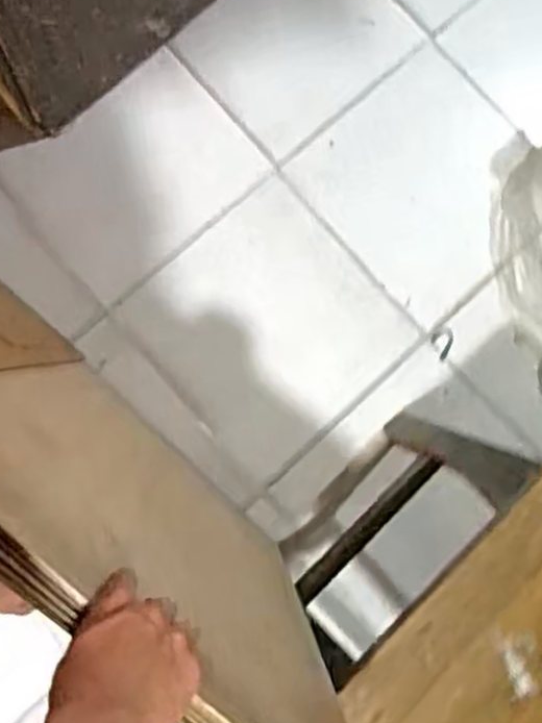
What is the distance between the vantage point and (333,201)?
1.428 metres

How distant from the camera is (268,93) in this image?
1.420 meters

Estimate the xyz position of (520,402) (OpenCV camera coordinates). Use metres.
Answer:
(0.424, 0.058, 1.436)

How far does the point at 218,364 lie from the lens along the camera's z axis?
1.374m

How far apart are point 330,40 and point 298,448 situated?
2.492 feet

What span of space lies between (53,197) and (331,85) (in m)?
0.555

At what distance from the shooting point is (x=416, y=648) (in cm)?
83.4

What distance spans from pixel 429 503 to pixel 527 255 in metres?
0.499

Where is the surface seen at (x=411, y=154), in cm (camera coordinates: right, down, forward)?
(25.4, -38.9, 144.7)

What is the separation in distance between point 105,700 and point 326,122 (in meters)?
1.179

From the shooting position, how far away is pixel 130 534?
2.276ft

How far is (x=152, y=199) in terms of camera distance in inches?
54.70

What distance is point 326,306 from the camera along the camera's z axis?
4.611 feet

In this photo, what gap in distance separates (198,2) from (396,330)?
2.283 feet

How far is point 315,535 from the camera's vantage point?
1370mm

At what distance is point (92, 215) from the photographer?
137.2cm

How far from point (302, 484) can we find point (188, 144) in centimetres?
63.1

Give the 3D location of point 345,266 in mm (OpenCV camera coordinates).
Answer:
(129, -180, 1423)
